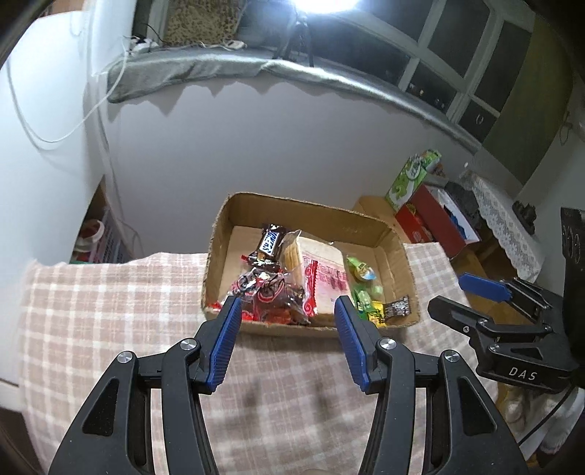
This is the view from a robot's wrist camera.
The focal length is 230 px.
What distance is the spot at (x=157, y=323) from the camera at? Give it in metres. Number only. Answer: 0.218
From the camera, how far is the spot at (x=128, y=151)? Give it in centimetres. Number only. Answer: 48.3
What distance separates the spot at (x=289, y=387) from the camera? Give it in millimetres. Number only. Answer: 215
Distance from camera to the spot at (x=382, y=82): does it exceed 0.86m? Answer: Yes
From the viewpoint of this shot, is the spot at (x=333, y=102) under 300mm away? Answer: No
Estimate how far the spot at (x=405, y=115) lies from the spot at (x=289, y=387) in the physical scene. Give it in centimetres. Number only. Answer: 82.5
